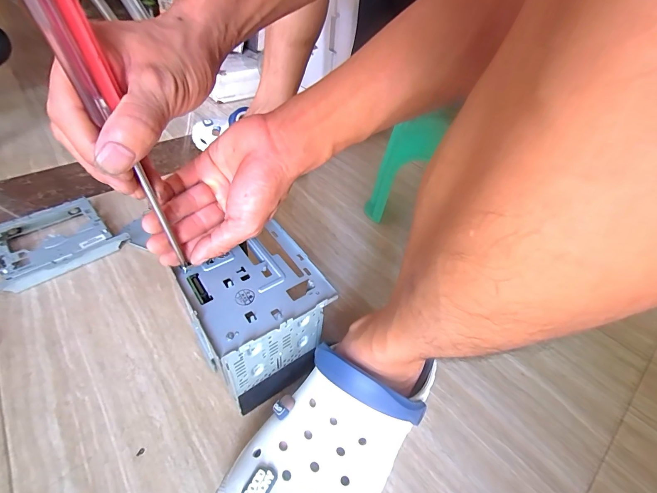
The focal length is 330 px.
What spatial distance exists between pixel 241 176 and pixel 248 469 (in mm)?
245

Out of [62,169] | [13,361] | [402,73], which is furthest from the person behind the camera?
[62,169]

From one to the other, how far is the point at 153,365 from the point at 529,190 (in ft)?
1.45

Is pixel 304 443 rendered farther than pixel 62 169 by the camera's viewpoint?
No

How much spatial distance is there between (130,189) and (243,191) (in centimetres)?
7.7

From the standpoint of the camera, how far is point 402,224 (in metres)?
0.61

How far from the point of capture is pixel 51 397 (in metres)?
0.36

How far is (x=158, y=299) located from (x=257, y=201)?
0.30 meters

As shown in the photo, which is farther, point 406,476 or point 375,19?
point 375,19

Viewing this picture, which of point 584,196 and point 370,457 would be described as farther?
point 370,457

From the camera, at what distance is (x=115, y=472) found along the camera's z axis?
12.41 inches

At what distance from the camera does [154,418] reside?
0.35 metres

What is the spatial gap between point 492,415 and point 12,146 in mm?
1019

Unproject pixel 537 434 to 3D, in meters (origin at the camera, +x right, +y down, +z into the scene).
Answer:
(0.237, 0.212, 0.370)

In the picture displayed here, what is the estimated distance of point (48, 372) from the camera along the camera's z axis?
379 mm

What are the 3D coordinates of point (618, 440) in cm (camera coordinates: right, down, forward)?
(33.0, 22.2, 37.2)

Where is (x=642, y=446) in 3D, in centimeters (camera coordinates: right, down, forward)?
(35.3, 22.5, 36.8)

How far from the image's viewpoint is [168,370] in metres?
0.40

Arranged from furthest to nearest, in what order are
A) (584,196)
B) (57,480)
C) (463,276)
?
(57,480) > (463,276) > (584,196)

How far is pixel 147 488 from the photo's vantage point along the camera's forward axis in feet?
1.01

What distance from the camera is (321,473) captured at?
27.5 cm

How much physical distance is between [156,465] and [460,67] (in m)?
0.44

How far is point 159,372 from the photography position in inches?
15.42
